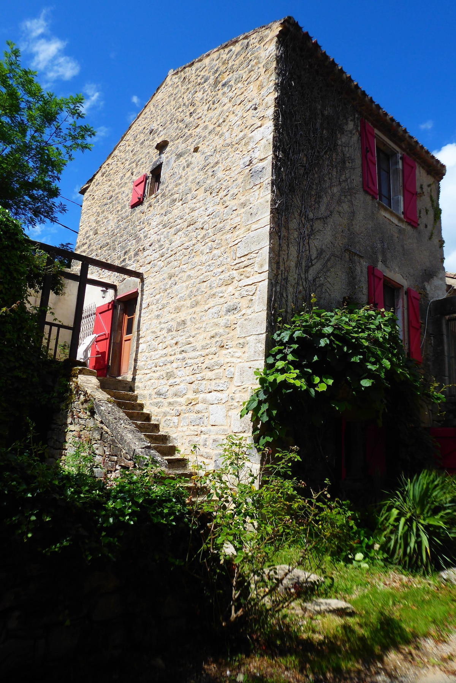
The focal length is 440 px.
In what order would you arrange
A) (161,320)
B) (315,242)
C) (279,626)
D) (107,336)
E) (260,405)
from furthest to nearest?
(107,336)
(161,320)
(315,242)
(260,405)
(279,626)

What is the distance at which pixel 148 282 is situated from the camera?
7719mm

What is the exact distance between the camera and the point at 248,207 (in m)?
5.77

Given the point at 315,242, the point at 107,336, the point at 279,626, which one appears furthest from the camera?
the point at 107,336

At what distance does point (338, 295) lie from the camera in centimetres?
619

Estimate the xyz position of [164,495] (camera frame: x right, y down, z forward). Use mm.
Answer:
(-447, 1090, 3098)

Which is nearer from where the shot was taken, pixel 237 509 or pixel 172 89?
pixel 237 509

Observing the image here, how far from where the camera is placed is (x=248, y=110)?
6188 mm

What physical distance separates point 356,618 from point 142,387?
15.7 ft

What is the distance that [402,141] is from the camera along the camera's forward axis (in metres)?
8.16

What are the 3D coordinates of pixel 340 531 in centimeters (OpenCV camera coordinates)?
(94, 159, 367)

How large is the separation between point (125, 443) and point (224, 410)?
1253 mm

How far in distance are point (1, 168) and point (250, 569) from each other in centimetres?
1013

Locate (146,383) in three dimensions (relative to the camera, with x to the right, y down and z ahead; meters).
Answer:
(-1.33, 0.69, 7.13)

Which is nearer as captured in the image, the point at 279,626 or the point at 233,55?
the point at 279,626

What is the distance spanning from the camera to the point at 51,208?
1097cm

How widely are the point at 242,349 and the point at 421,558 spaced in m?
2.86

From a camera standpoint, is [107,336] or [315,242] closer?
[315,242]

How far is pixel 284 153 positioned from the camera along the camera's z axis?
18.9 ft

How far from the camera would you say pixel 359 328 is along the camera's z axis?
16.8 ft

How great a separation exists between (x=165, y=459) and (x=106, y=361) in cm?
364

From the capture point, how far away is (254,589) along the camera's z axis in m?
3.01

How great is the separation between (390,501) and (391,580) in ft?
3.00
